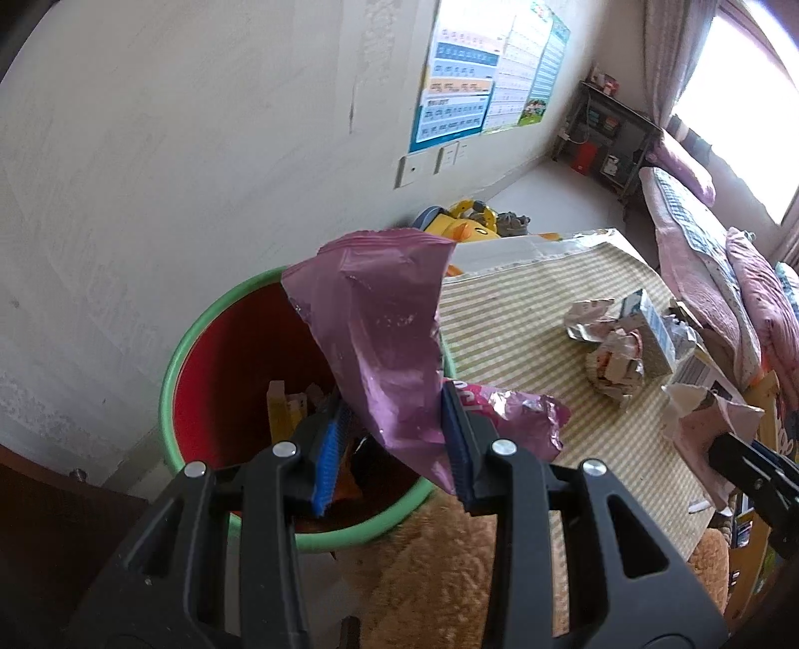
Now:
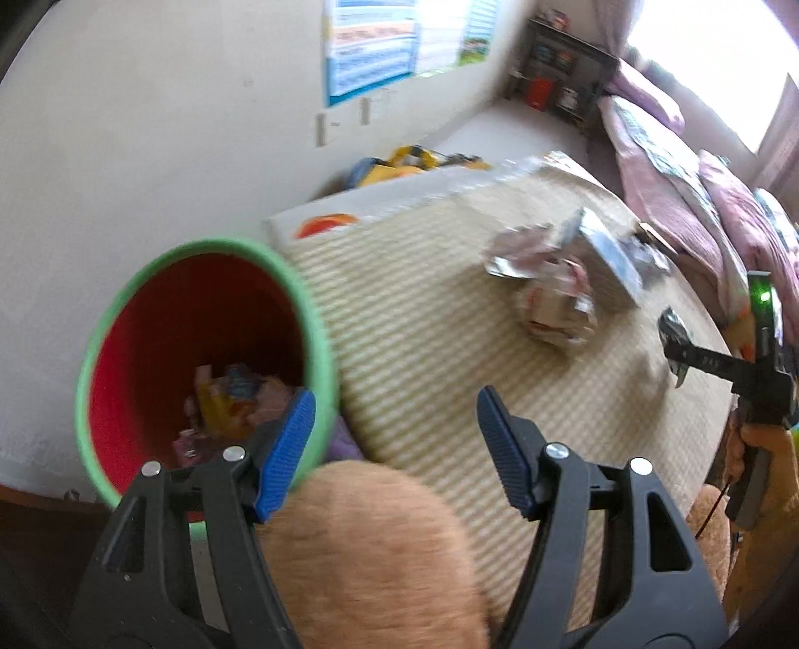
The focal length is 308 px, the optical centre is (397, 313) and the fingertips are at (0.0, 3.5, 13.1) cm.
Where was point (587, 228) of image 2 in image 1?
[643, 306]
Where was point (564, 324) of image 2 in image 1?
[624, 382]
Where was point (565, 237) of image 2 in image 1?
[622, 310]
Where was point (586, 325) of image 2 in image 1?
[638, 384]
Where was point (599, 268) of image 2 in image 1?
[647, 339]
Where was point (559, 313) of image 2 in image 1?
[623, 372]
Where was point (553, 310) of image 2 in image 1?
[618, 370]
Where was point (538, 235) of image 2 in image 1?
[603, 307]
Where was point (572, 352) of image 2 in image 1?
[623, 405]
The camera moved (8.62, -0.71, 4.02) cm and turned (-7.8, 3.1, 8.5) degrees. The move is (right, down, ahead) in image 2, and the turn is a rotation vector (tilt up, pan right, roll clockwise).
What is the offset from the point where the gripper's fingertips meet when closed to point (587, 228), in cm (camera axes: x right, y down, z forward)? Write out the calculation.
Match in image 1: (643, 306)
Lens distortion: too large to triangulate
Depth by eye ≈ 24.4 cm
Right of the camera ≈ 18.1 cm
Down from the camera ≈ -8.1 cm
From the fingertips = (right, down, depth) - fingertips = (18.1, -8.1, 24.4) - (0.0, 3.5, 13.1) = (18.1, -11.6, 11.3) cm
Between the fingers? no
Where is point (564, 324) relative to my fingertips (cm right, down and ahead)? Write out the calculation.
Match in image 1: (624, 382)
Lens distortion: too large to triangulate
Depth by eye ≈ 21.2 cm
Right of the camera ≈ 12.9 cm
Down from the camera ≈ 0.9 cm
From the fingertips = (right, down, depth) - fingertips = (12.9, 0.9, 21.2) - (0.0, 3.5, 13.1) = (12.9, -2.6, 8.1) cm
Between the fingers? no
